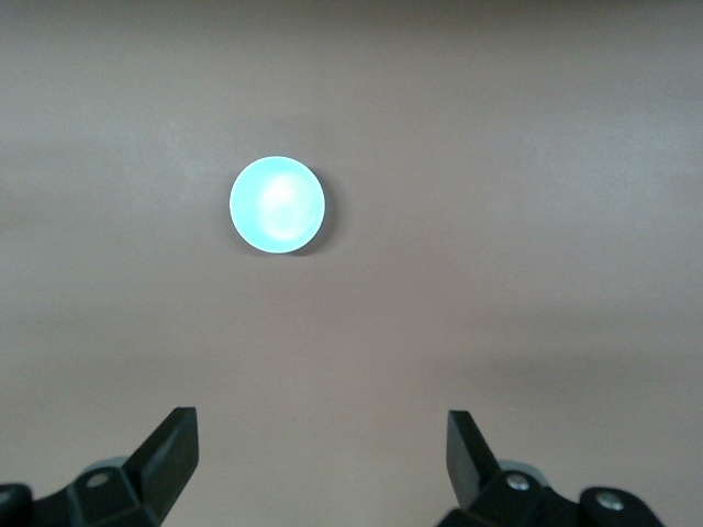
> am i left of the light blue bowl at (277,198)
no
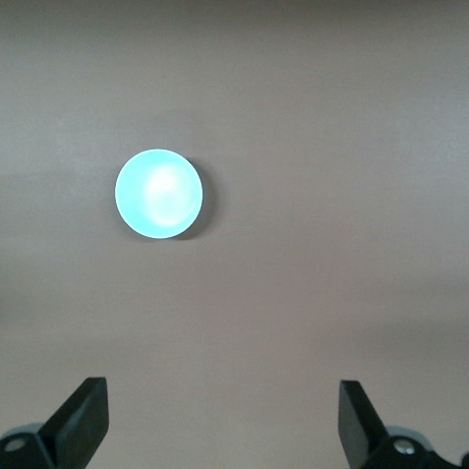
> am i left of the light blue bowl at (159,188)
no
